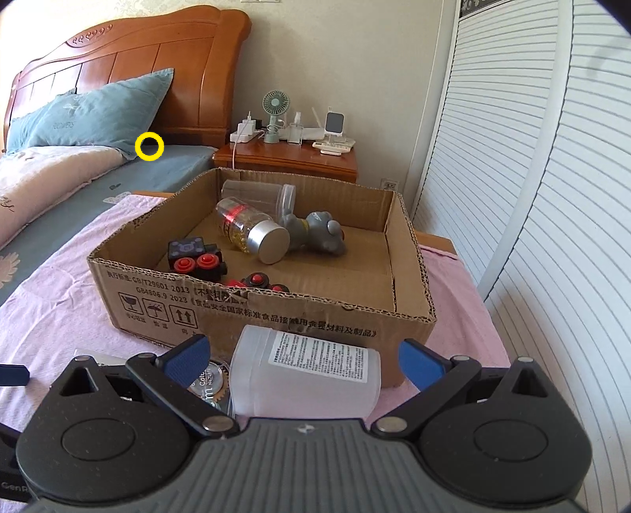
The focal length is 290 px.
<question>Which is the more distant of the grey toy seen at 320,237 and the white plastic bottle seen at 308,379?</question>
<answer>grey toy</answer>
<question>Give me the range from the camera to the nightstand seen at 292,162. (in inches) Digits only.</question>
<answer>34.6</answer>
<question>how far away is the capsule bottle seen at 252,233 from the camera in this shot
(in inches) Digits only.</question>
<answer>11.0</answer>
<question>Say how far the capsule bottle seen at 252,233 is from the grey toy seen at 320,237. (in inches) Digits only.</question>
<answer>2.8</answer>
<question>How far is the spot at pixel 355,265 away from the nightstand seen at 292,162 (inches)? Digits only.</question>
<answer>26.0</answer>
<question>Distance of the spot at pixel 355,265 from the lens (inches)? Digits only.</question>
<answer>12.5</answer>
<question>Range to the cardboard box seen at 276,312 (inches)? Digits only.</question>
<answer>6.8</answer>
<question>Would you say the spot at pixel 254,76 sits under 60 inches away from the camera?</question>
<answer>Yes.</answer>
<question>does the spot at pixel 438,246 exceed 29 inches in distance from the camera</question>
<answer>No.</answer>
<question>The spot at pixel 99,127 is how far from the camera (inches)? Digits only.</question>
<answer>30.0</answer>
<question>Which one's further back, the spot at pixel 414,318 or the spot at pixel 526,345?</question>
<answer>spot at pixel 526,345</answer>
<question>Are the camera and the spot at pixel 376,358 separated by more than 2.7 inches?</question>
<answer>Yes.</answer>
